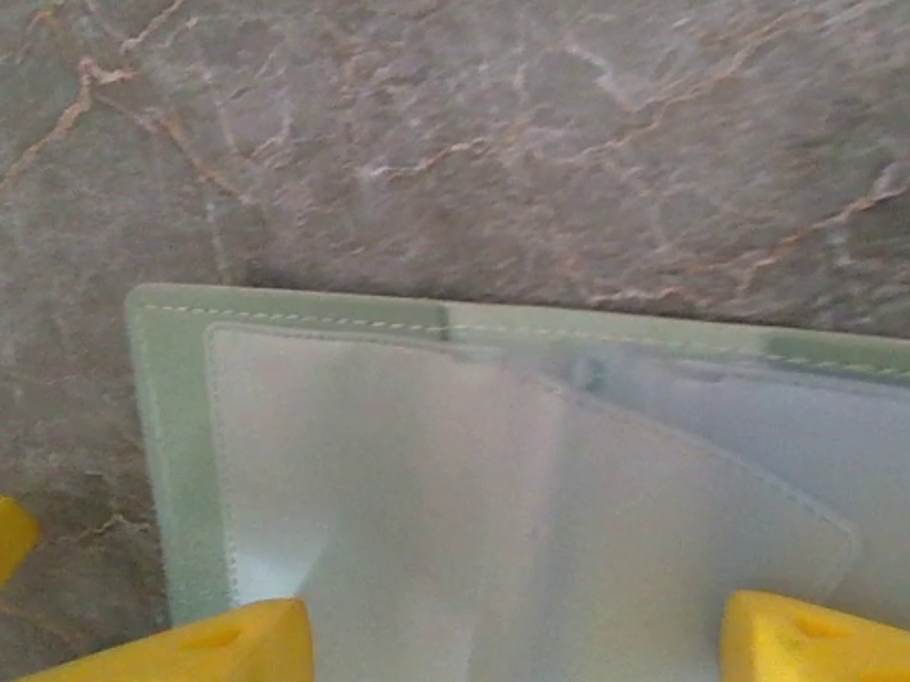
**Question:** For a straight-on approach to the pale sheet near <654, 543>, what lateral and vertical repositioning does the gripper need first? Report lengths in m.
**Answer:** Getting the TCP in line with the pale sheet near <654, 543> takes 0.019 metres to the right and 0.007 metres up.

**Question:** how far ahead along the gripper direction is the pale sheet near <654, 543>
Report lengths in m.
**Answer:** The approach depth from the fingertips to the pale sheet near <654, 543> is about 0.008 metres.

